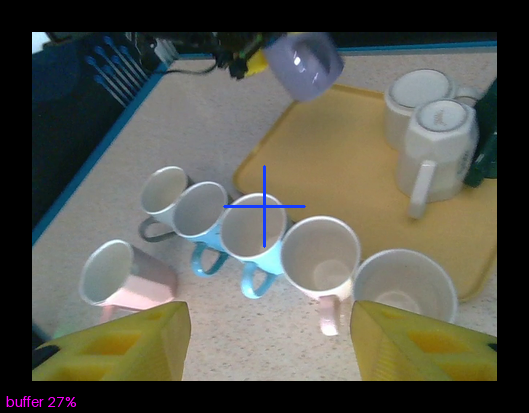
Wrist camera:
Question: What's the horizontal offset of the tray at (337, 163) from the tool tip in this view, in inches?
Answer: From here, 4.3 inches to the right.

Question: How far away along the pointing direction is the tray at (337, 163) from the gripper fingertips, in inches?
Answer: 14.4 inches ahead.

